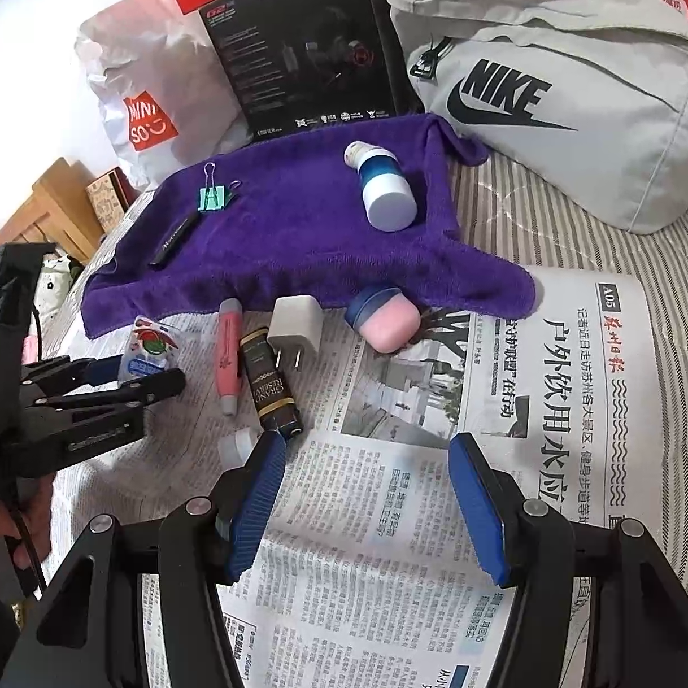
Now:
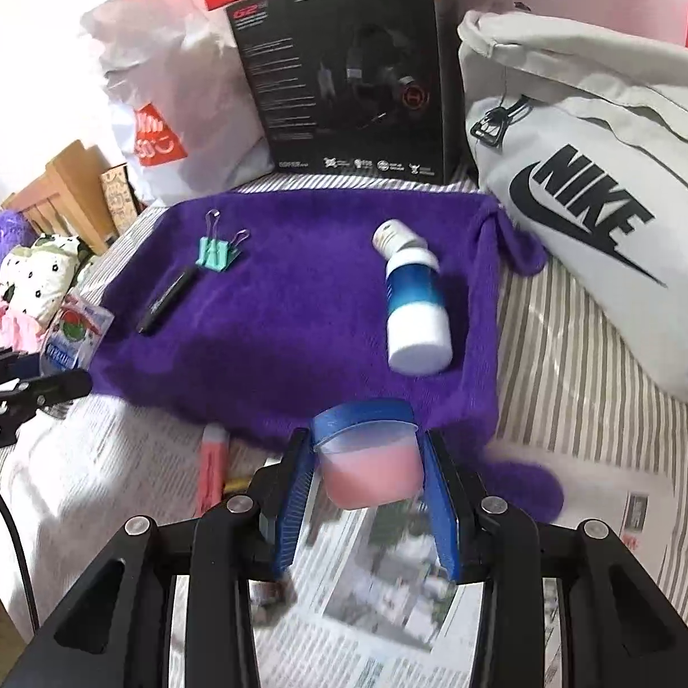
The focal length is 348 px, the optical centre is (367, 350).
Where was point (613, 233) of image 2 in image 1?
[526, 108]
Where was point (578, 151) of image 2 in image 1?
[489, 61]
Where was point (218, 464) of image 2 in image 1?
[233, 327]
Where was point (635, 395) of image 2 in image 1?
[585, 229]
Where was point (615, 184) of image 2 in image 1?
[519, 73]
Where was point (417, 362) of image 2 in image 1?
[389, 214]
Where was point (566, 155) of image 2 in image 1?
[481, 67]
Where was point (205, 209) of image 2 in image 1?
[201, 167]
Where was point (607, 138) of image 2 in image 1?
[510, 48]
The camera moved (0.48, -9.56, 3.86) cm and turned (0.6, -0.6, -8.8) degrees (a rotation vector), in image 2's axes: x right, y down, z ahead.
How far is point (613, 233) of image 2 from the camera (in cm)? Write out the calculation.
Match in image 1: (526, 108)
Lens distortion: too large to triangulate
Estimated depth ≈ 16.6 cm
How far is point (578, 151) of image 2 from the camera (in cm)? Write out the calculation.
Match in image 1: (489, 61)
Lens distortion: too large to triangulate
Estimated depth ≈ 17.0 cm
